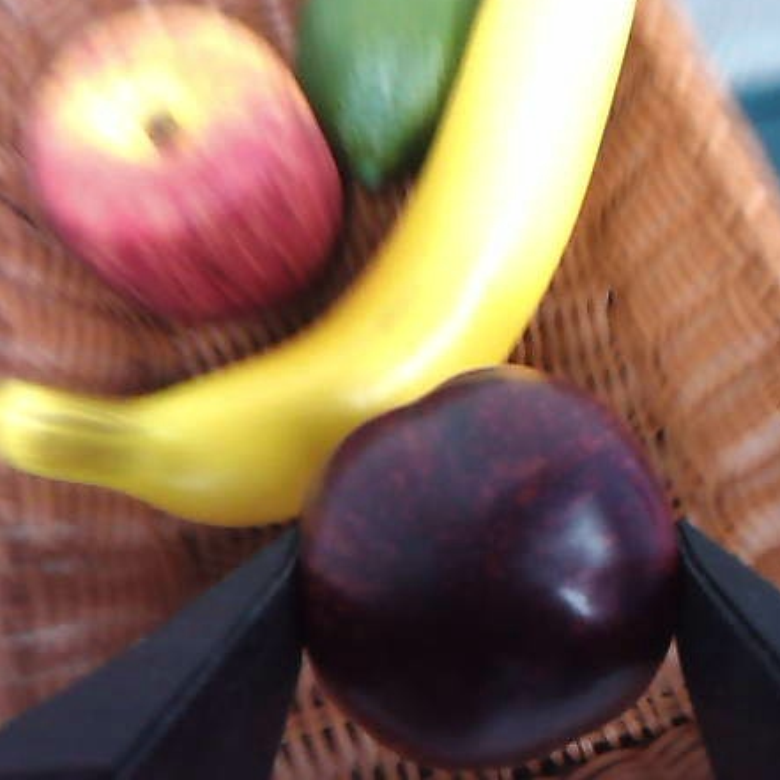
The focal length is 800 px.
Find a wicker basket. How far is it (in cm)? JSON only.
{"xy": [761, 411], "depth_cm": 19.3}
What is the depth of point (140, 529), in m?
0.193
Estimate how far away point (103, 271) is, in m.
0.181
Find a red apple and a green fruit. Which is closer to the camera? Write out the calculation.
Red apple: pixel (179, 163), depth ~ 17.9 cm
Green fruit: pixel (382, 48), depth ~ 21.2 cm
Compare the depths: 17.9 < 21.2
Closer to the camera: red apple
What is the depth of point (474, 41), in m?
0.212
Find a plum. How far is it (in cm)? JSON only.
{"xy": [490, 566], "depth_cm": 9.4}
